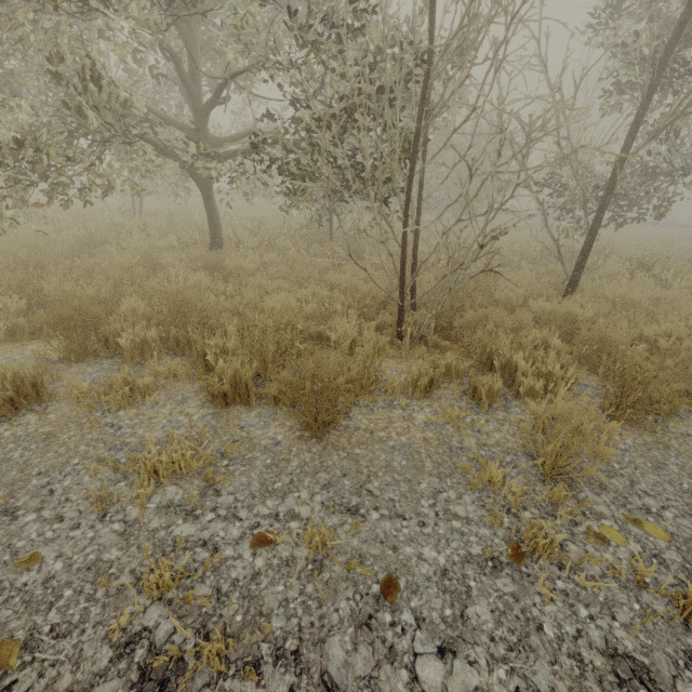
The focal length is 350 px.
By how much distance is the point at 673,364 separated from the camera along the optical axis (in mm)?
3705

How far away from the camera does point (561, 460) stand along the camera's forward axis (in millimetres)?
2480

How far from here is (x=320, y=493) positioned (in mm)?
2281

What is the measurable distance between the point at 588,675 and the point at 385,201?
594 centimetres

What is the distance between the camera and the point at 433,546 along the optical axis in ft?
6.56

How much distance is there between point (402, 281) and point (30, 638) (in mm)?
4373

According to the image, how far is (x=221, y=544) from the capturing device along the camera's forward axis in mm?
1922

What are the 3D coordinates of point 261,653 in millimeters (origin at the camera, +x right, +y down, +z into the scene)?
(-365, 1324, 1489)

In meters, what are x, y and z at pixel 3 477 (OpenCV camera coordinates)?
(-2.19, 0.84, 2.22)

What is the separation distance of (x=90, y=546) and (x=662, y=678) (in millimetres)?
2792

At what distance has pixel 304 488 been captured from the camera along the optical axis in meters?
2.31

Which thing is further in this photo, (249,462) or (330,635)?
(249,462)

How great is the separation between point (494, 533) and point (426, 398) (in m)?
1.45

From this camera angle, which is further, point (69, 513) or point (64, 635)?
point (69, 513)

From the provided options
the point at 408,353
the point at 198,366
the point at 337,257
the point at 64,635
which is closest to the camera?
the point at 64,635

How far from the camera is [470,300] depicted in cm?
519

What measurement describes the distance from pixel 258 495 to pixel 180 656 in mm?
869

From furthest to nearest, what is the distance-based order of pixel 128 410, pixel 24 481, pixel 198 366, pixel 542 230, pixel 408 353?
pixel 542 230 → pixel 408 353 → pixel 198 366 → pixel 128 410 → pixel 24 481

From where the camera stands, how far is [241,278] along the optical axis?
639 cm

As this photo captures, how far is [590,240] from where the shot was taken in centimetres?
671

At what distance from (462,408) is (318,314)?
234cm

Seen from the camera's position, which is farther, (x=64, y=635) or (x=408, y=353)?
(x=408, y=353)

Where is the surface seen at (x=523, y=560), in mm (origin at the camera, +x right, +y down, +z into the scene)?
(999, 1205, 1942)
